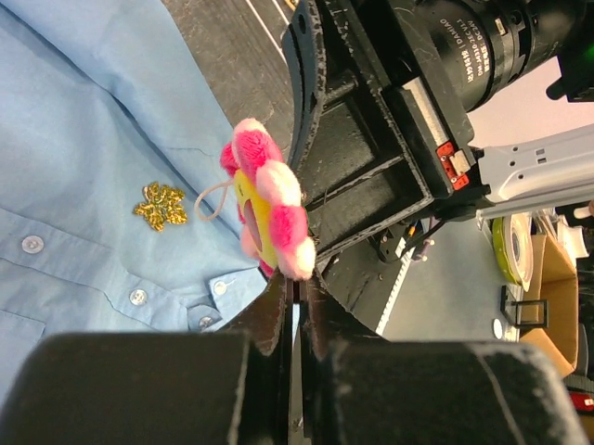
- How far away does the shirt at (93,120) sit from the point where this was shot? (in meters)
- 0.272 meters.
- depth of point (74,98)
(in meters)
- 0.270 meters.
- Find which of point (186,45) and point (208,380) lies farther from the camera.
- Point (186,45).
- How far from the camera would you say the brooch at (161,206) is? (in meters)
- 0.305 meters.
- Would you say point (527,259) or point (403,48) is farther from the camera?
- Point (527,259).
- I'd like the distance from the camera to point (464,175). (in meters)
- 0.153 meters.
